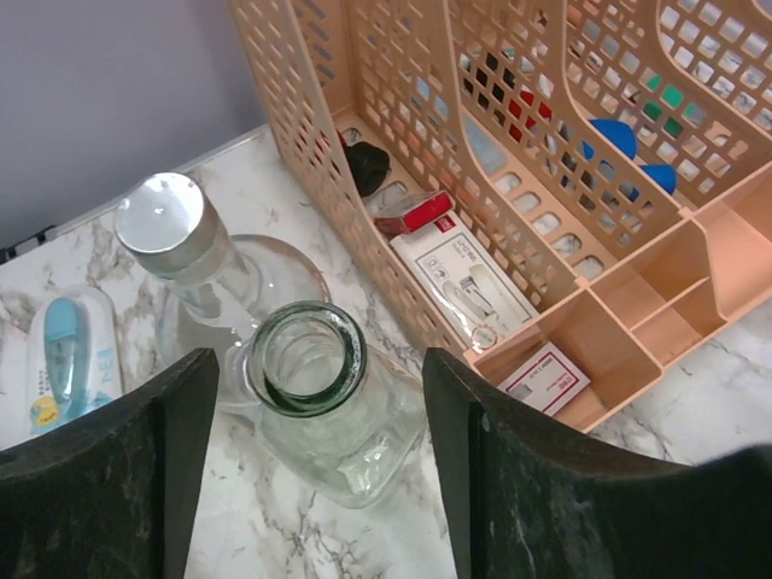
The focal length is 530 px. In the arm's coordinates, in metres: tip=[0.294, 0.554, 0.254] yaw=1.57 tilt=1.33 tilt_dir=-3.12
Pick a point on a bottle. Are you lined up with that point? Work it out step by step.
Bottle: at (229, 276)
Going straight down, the gripper lands at: (322, 359)
Error right in the picture ≈ -0.044 m
Error up in the picture ≈ 0.050 m
Picture right, in the arm's axes = (cos(yaw), sin(yaw)) = (cos(1.57), sin(1.57)) = (0.001, 1.000)
Picture up, in the arm's axes = (-sin(yaw), cos(yaw)) = (-1.000, 0.001)
Move = error right * picture right + error up * picture up = -0.044 * (0.001, 1.000) + 0.050 * (-1.000, 0.001) = (-0.050, -0.044) m
Target = tip + move = (0.294, 0.554) + (-0.050, -0.044) = (0.244, 0.510) m
Length of the move = sqrt((-0.050)^2 + (-0.044)^2) = 0.067 m
Lined up (within 0.02 m)? 0.067 >= 0.02, so no
